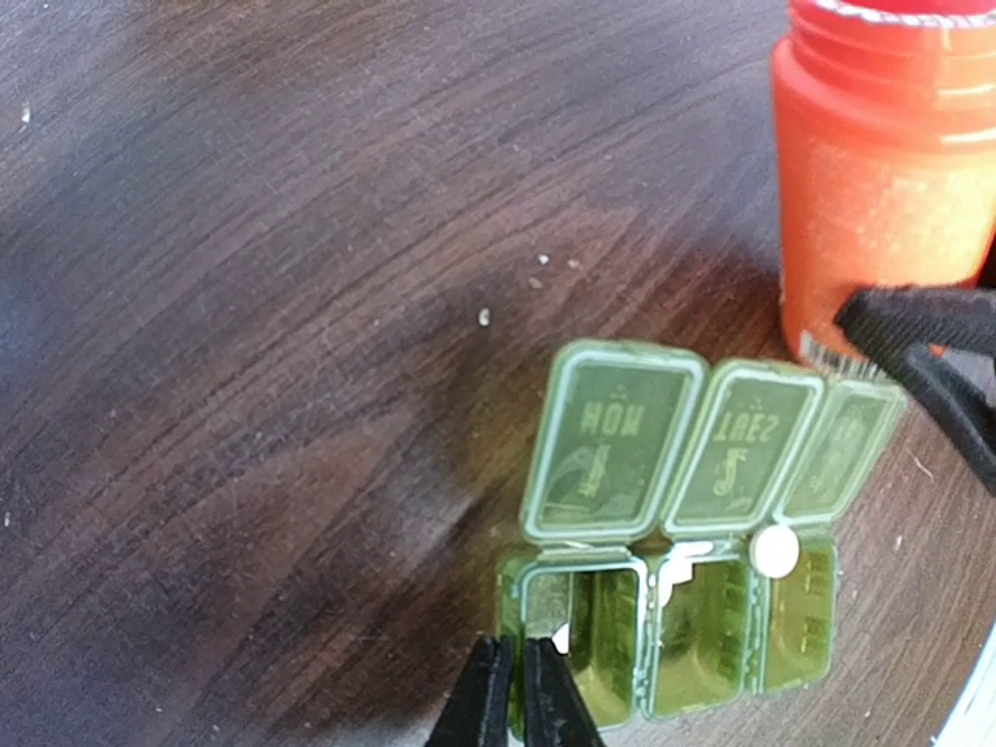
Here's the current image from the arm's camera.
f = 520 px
**Question:** Which edge of the image, left or right, is the orange-red bottle near column 883, row 84 closer to than the gripper is?
**Answer:** Right.

**Question:** Would turning the camera left swing it toward or away from the small round white pill near column 775, row 543?
**Answer:** Away from.

